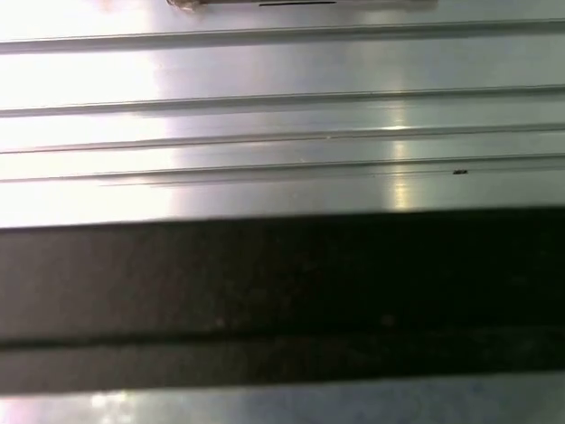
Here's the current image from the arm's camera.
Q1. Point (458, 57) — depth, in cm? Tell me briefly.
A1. The camera depth at point (458, 57) is 20.9 centimetres.

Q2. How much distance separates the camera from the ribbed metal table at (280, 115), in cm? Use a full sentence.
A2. The depth of the ribbed metal table at (280, 115) is 20.9 centimetres.

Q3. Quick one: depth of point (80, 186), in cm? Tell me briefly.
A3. By my estimate, point (80, 186) is 20.6 centimetres from the camera.

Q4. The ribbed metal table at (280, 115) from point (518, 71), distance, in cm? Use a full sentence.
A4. A string stretched from the ribbed metal table at (280, 115) to point (518, 71) would measure 14.1 centimetres.

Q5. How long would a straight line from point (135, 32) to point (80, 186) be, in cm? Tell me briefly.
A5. The Euclidean distance from point (135, 32) to point (80, 186) measures 9.4 centimetres.

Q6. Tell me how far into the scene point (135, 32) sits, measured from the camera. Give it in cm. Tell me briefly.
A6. The depth of point (135, 32) is 20.4 centimetres.

